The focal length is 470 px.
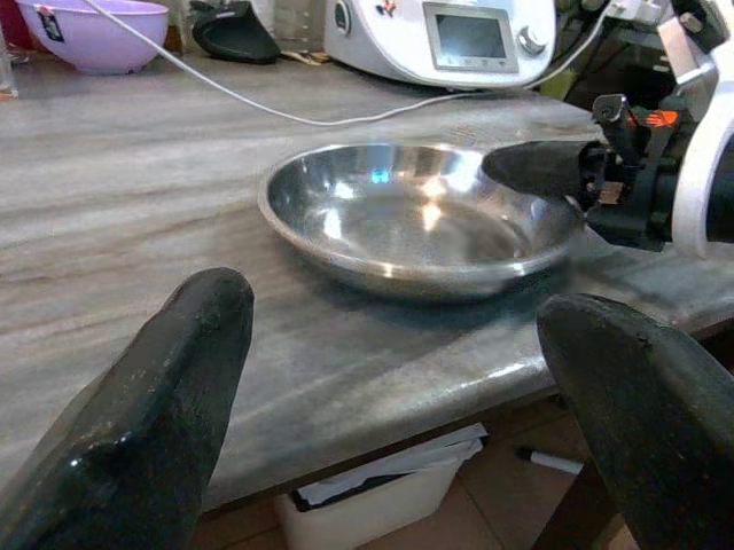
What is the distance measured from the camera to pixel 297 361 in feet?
0.525

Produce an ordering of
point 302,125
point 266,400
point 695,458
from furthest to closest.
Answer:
point 302,125, point 266,400, point 695,458

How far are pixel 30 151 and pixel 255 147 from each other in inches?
5.46

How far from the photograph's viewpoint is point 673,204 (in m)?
0.191

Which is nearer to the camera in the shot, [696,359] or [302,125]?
[696,359]

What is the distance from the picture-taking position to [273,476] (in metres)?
0.131

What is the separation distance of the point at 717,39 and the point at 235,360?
0.227m

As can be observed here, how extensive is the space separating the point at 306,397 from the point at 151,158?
22.5cm

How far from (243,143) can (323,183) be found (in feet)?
0.356

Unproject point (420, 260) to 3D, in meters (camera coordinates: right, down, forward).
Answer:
(0.024, -0.007, 0.221)

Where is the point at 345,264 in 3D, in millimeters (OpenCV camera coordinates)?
(-9, -4, 174)

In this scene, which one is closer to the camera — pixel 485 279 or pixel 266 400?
pixel 266 400

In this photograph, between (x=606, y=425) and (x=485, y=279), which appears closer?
(x=606, y=425)

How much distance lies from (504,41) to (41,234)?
0.535 metres

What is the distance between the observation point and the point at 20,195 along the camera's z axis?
0.243 metres

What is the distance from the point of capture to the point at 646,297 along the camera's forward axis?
0.206 meters

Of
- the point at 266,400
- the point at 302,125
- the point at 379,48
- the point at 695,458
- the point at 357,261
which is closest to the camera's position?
the point at 695,458

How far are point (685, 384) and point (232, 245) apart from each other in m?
0.190

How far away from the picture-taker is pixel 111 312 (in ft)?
0.562

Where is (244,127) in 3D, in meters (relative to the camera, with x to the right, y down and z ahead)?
(-0.100, -0.117, 0.370)

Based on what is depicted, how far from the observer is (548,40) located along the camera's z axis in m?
0.583

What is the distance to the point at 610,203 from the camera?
8.29 inches

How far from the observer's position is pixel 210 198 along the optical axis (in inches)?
10.05
